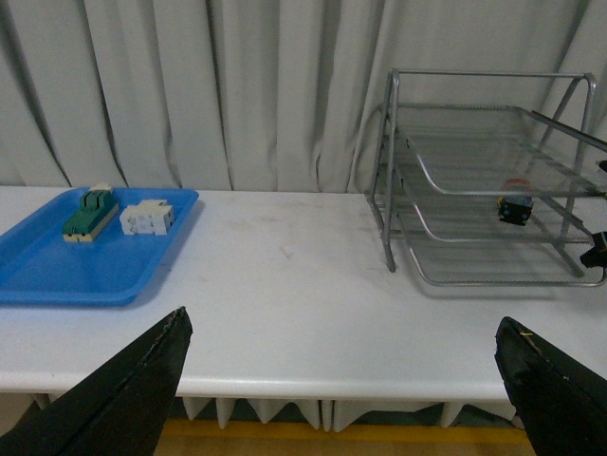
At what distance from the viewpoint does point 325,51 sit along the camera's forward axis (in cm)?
62.5

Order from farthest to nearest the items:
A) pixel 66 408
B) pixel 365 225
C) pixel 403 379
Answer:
pixel 365 225 → pixel 403 379 → pixel 66 408

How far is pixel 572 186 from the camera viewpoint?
1.645 feet

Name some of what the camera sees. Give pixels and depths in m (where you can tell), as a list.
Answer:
- shallow blue tray [57, 275]
- white terminal block [148, 217]: 0.616 m
- rack [475, 180]

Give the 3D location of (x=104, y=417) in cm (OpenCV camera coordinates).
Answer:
(-3.5, 3.2, 6.6)

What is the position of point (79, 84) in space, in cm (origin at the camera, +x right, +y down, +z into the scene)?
(-38.2, -25.5, 64.0)

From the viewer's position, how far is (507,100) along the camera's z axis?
2.110 ft

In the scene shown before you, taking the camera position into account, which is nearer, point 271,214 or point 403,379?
point 403,379

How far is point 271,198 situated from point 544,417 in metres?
0.708

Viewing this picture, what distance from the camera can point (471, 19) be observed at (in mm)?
582

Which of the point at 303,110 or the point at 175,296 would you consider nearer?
the point at 175,296

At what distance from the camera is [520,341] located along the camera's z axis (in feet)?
0.289

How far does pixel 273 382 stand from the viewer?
15.35 inches

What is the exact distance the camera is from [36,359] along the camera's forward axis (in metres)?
0.410

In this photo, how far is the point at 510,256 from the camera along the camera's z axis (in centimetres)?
59.3

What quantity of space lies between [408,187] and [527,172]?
0.811 ft

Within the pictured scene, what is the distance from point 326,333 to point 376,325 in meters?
0.063

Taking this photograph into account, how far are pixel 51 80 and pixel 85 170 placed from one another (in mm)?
166
